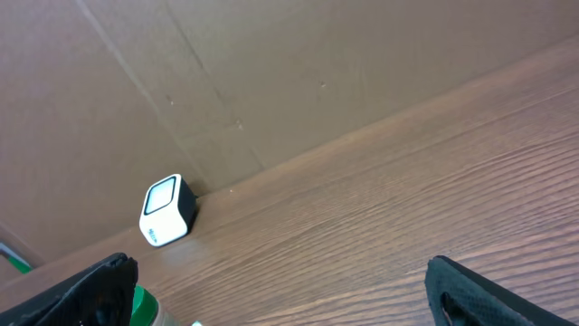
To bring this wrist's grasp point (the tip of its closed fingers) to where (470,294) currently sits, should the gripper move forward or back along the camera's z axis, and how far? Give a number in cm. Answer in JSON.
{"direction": "back", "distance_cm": 2.1}

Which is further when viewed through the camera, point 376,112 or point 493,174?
point 376,112

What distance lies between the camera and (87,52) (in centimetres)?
57.6

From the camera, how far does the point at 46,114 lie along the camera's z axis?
64.3cm

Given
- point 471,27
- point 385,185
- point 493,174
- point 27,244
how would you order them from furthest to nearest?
point 27,244, point 471,27, point 385,185, point 493,174

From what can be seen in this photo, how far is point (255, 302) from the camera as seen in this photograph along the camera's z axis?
1.131 ft

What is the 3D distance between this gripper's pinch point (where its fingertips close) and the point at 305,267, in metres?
0.28

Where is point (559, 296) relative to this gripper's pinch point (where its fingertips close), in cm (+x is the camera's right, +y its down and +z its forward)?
(19.9, 6.3, 11.8)

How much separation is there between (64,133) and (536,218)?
84.5 cm

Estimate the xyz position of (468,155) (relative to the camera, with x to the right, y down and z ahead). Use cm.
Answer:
(24.2, -0.9, 38.9)

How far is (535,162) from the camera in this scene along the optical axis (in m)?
0.33

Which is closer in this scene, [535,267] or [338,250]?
[535,267]

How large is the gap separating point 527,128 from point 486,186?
123 millimetres

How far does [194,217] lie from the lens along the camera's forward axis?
627mm

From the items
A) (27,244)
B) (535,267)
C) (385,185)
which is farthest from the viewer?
(27,244)

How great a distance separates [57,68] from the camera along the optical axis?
59.4 centimetres

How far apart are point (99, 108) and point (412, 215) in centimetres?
64.7

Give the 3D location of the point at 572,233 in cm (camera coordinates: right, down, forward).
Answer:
(24.1, 6.0, 24.6)

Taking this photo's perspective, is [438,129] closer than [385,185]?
No

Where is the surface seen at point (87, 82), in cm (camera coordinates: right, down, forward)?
(-41.5, -16.4, 60.4)

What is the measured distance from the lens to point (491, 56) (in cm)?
53.8

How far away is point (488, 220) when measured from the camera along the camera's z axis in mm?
292

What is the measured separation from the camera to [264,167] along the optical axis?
67.2 centimetres

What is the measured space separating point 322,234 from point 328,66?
330 millimetres

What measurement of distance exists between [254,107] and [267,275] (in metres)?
0.35

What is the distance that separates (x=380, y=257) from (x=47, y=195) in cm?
84.2

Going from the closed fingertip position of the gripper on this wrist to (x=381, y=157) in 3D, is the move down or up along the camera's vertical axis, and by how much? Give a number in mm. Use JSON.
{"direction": "up", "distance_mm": 43}
